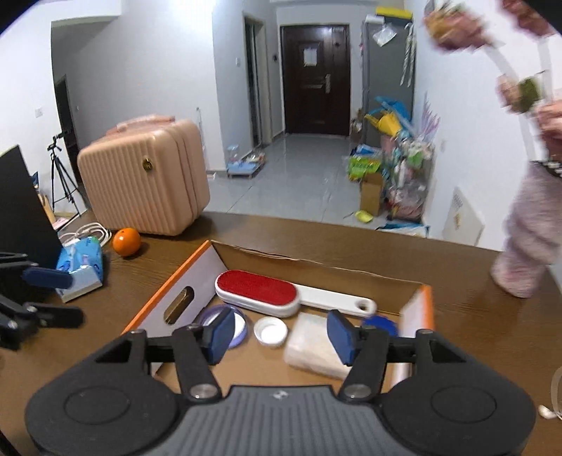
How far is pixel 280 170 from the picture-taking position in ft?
9.476

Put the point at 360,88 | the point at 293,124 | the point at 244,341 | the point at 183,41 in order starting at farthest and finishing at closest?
the point at 293,124 > the point at 360,88 > the point at 183,41 > the point at 244,341

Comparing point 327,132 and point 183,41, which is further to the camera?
point 327,132

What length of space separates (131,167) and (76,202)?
251.1cm

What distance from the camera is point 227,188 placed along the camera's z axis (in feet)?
8.458

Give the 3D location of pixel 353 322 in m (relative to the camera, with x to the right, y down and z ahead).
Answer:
(0.096, 0.094, 0.337)

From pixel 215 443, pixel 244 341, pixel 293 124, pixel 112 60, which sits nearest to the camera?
pixel 215 443

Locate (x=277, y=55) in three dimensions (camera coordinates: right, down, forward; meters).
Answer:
(-0.076, -3.287, 3.448)

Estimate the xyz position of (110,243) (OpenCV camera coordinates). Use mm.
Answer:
(-412, -21, 529)

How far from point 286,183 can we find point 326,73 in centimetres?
254.3

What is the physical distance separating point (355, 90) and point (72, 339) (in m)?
4.590

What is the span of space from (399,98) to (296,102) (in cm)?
229.2

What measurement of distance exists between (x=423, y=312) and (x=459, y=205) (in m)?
1.101

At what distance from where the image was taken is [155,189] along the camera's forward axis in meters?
0.447

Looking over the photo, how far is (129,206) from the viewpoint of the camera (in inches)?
19.22

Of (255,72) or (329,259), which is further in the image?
(255,72)

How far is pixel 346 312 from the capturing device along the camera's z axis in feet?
1.099

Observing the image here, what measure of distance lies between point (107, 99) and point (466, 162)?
12.541 feet

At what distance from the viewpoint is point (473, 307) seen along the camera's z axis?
0.336m

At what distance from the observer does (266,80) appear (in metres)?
3.305

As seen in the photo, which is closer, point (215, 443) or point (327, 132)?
point (215, 443)

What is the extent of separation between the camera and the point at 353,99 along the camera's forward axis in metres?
3.687

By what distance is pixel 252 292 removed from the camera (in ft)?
1.171
